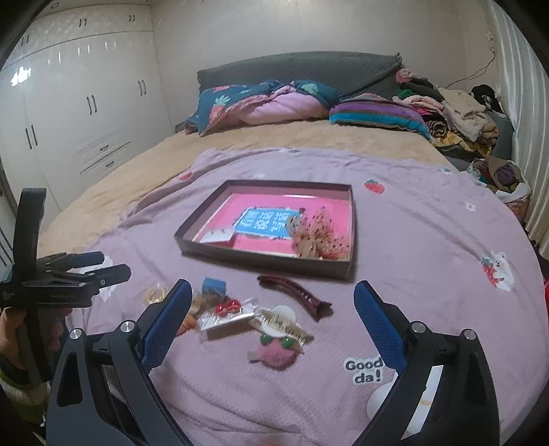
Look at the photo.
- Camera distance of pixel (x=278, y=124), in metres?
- 1.277 metres
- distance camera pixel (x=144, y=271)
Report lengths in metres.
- 0.336 metres
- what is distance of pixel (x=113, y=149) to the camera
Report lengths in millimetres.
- 1775 millimetres
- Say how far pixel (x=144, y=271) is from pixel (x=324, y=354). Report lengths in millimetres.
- 332 millimetres
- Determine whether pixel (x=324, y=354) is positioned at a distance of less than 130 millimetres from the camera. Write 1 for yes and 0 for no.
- 0
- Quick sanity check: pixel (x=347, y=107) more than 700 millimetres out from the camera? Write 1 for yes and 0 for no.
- 1
